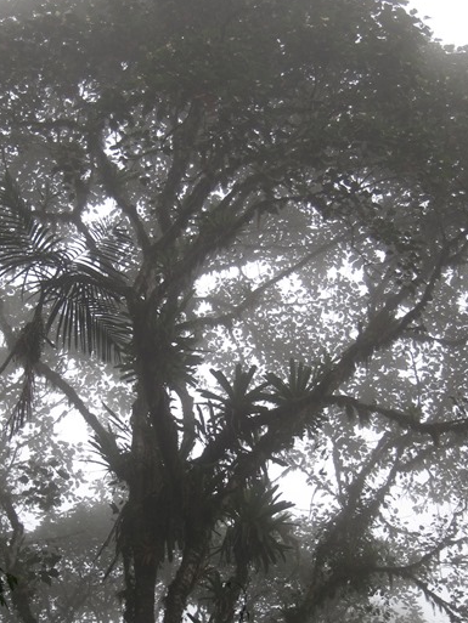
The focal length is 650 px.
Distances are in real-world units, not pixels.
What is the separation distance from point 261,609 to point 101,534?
17.2 feet

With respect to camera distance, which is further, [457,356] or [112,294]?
[457,356]

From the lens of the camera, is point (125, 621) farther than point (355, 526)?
No

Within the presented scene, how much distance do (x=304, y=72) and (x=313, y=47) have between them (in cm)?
60

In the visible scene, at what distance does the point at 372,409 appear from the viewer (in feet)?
29.2

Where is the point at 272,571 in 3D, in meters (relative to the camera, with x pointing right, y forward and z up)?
(0.83, 13.61, -5.58)

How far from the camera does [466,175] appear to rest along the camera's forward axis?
1047 cm

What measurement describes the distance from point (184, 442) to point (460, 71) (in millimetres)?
8487

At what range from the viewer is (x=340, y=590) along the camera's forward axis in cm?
1143

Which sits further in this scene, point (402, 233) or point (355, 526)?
point (355, 526)

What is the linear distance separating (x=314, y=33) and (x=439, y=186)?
2.98 metres

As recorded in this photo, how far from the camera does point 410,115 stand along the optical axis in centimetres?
1023

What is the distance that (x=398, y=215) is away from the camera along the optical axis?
1365 centimetres

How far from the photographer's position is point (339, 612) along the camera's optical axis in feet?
48.5

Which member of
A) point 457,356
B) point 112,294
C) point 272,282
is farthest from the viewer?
point 457,356

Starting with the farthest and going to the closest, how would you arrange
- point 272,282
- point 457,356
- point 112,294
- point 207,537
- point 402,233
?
point 457,356, point 272,282, point 402,233, point 207,537, point 112,294

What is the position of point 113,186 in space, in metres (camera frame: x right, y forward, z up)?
(-1.89, 10.36, 1.96)

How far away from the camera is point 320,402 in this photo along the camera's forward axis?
29.2ft

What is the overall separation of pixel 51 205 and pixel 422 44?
7.62 m

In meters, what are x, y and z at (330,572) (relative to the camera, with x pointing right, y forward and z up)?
(1.60, 10.54, -4.34)

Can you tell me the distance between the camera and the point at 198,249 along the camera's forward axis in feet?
32.0

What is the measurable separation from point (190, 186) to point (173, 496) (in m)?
6.39

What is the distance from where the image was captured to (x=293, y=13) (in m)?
10.4
